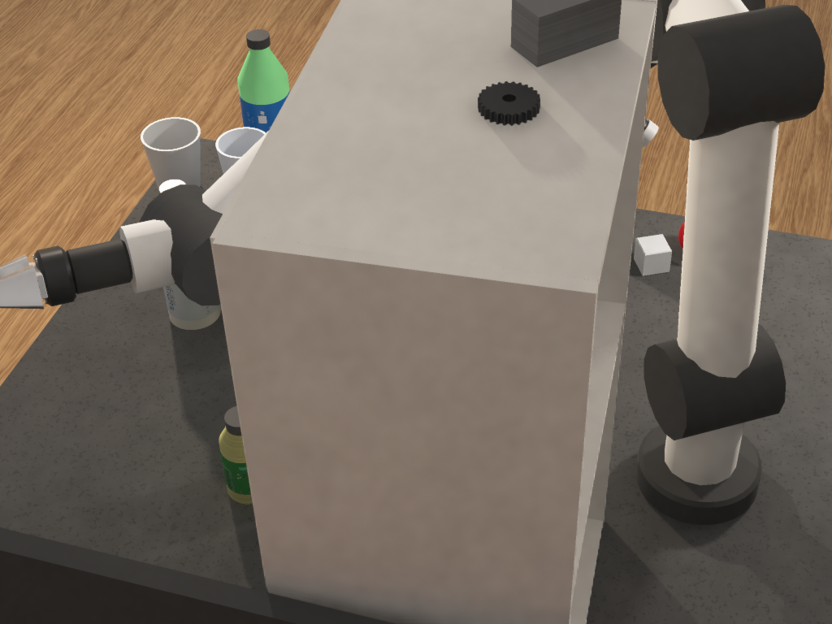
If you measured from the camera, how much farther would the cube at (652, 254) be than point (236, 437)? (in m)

It's 0.29 metres farther away.

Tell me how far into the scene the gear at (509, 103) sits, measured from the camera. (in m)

The camera is 0.89 metres from the gear at (509, 103).

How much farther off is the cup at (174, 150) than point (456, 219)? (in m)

Just about 0.96 metres.

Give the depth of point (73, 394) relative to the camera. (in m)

The depth is 1.57 metres.

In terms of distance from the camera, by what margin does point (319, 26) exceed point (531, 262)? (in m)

About 2.70 metres.

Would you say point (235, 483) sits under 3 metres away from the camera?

yep

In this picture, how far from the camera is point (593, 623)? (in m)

Roughly 1.32 metres.

